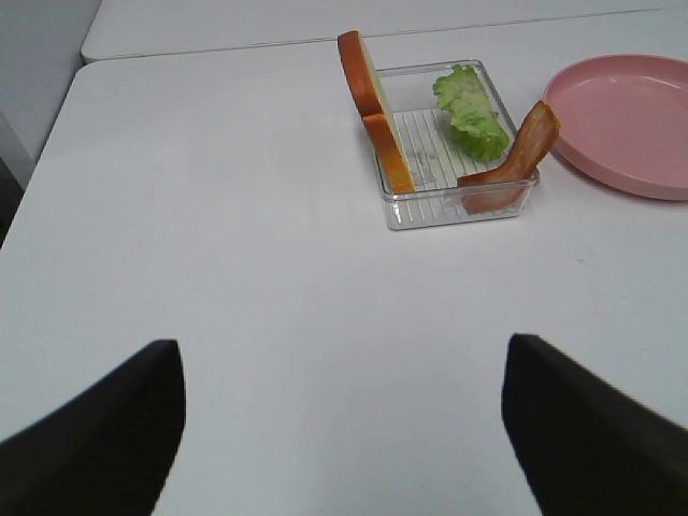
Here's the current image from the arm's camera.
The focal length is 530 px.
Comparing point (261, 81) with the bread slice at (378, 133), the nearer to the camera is the bread slice at (378, 133).
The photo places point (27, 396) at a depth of 387 mm.
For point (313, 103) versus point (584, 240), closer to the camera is point (584, 240).
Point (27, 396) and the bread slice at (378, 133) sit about 331 mm from each other.
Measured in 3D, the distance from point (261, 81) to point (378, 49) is 156 mm.
